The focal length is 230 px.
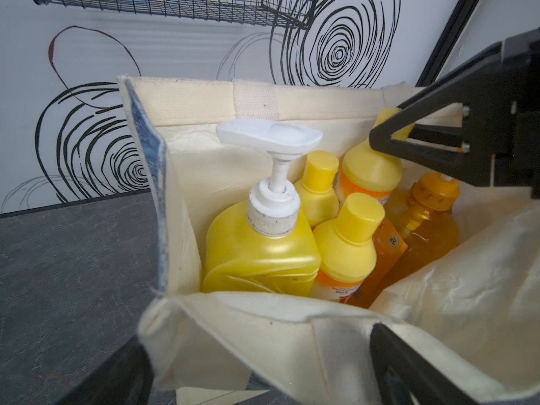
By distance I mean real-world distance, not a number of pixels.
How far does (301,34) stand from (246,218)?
0.453m

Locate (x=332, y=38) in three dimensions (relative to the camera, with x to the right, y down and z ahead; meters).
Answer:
(0.133, -0.328, 0.493)

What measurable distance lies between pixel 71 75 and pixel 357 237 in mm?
481

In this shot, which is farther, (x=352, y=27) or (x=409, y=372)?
(x=352, y=27)

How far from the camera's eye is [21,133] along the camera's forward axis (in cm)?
37.3

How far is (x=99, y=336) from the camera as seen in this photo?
0.940 ft

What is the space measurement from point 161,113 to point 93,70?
1.089 feet

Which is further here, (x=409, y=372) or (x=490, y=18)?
(x=490, y=18)

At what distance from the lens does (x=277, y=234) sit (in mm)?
150

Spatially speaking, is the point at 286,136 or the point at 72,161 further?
the point at 72,161

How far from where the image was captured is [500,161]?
134 mm

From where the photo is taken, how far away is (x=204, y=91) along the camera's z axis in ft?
0.563

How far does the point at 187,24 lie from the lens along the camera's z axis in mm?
379

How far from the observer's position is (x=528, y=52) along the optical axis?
11.5 cm

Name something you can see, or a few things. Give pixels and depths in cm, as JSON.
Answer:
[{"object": "small yellow bottle", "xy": [370, 171], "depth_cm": 19.4}]

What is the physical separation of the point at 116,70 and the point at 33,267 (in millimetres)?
323

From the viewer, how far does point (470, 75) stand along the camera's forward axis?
12.7 cm

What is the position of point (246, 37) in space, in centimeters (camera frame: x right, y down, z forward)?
(-4.5, -28.9, 42.6)
